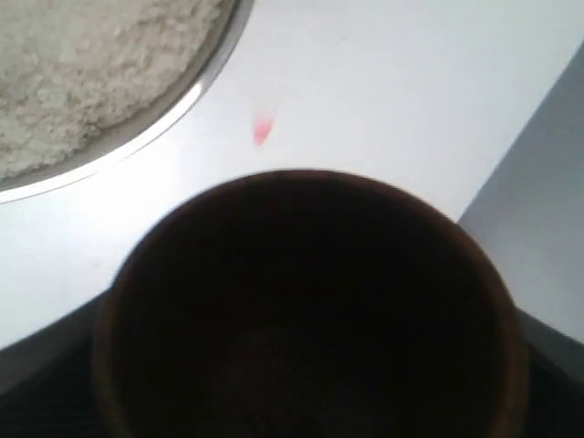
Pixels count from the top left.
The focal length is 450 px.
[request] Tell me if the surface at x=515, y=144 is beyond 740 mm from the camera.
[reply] No
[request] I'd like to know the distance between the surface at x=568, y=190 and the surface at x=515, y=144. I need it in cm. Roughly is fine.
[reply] Looks like 13 cm.
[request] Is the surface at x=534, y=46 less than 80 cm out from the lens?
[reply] Yes
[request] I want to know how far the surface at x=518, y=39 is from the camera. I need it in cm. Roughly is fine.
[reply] Roughly 34 cm.
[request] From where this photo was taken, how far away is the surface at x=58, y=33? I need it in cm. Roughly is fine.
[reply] It's about 16 cm away.
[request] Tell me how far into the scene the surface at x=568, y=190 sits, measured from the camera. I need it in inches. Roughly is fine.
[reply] The depth is 20 in.
